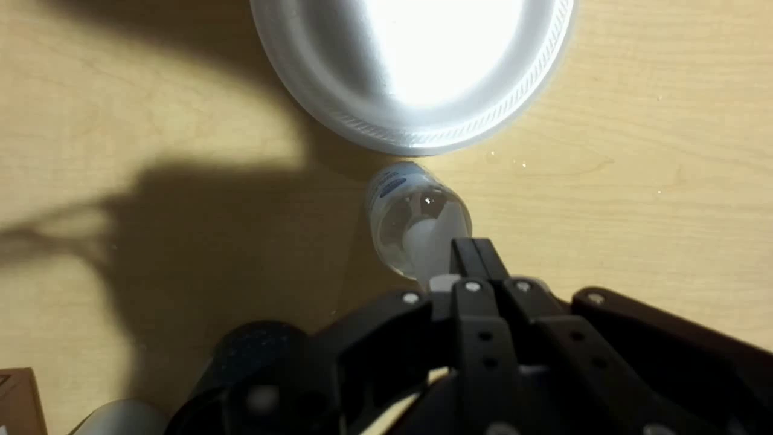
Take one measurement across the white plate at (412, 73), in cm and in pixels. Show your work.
Actual span ≈ 18.9 cm
Edge pixels: (280, 77), (545, 77)
Apparent span = 545 - 280 = 265 px
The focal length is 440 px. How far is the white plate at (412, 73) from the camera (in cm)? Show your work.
Depth = focal length * actual span / apparent span = 440 * 18.9 / 265 = 31.4 cm
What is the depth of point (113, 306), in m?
0.341
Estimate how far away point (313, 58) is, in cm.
30.6
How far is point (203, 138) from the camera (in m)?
0.315
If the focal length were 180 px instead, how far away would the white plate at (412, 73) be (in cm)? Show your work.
Depth = focal length * actual span / apparent span = 180 * 18.9 / 265 = 12.8 cm
